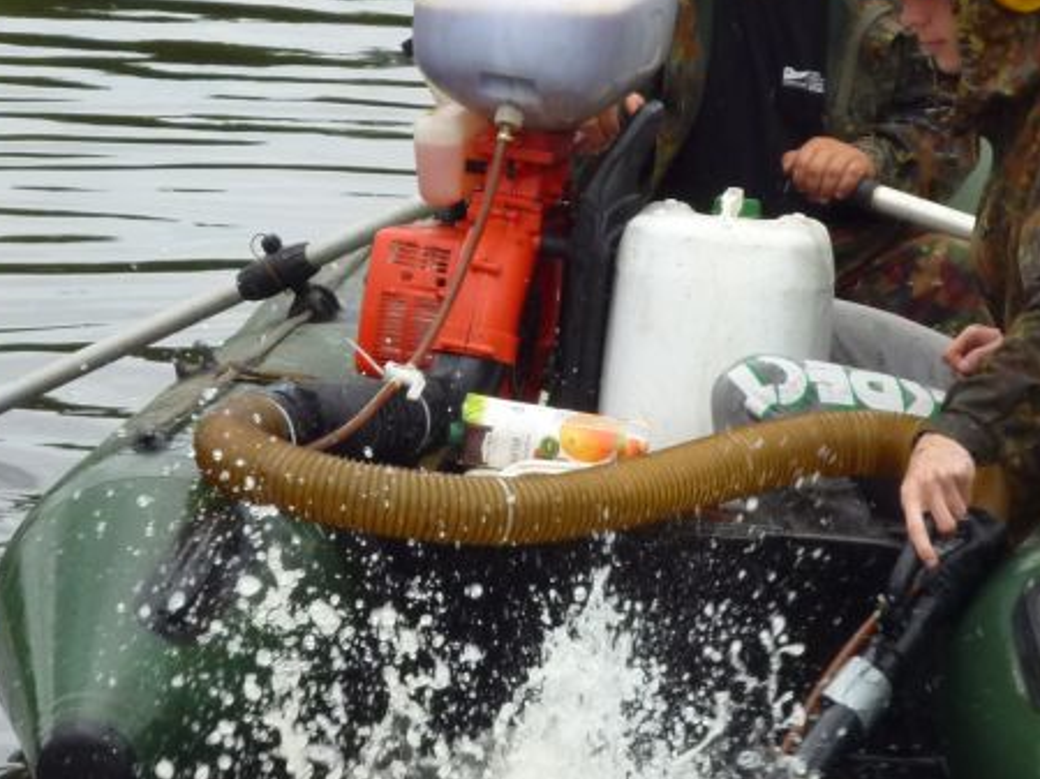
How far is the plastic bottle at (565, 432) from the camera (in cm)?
1108.6
